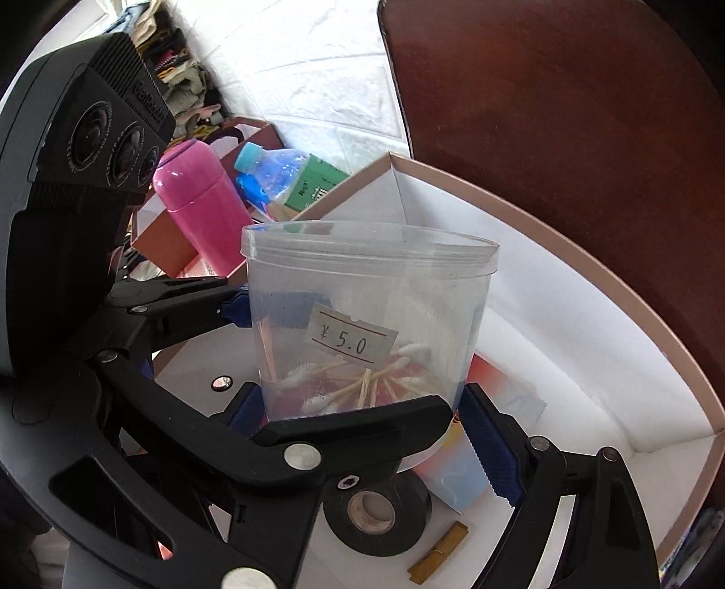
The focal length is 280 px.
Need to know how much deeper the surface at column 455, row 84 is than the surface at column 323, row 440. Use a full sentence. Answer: In this image, the surface at column 455, row 84 is behind the surface at column 323, row 440 by roughly 0.037 metres.
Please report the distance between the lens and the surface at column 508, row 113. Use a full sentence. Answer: The z-distance from the camera to the surface at column 508, row 113 is 0.093 metres.
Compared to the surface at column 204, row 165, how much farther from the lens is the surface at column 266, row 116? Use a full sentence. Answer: Along the optical axis, the surface at column 266, row 116 is offset behind the surface at column 204, row 165 by 0.165 metres.
